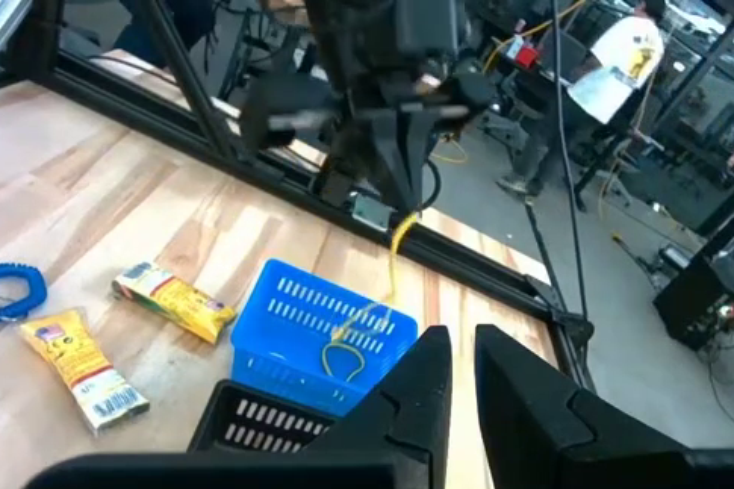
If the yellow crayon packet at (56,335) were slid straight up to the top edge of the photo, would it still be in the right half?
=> no
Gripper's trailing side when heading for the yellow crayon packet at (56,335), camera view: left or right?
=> right
